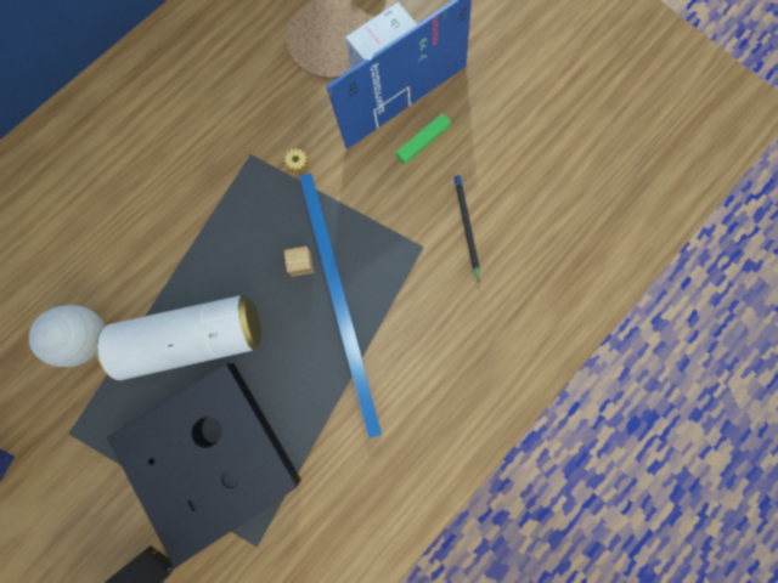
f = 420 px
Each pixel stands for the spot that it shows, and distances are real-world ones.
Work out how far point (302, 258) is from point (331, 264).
3.2 cm

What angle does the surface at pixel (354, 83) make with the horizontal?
78°

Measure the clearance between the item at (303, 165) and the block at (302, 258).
8.8 cm

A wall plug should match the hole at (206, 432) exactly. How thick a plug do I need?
2.8 cm

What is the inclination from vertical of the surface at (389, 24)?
90°

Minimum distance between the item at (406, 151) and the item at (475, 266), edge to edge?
4.7 cm

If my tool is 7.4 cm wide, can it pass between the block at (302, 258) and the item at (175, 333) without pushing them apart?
no

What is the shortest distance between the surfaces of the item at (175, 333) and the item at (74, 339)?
0.8 cm

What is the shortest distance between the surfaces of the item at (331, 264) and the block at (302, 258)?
1.0 cm

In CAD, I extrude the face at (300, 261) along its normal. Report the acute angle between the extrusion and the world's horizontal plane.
89°

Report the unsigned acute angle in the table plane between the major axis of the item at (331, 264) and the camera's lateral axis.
74°

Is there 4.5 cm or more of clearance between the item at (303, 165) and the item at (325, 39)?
yes

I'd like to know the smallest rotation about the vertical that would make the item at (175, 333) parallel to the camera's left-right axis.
13°

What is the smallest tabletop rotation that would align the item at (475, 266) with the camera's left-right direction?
80°

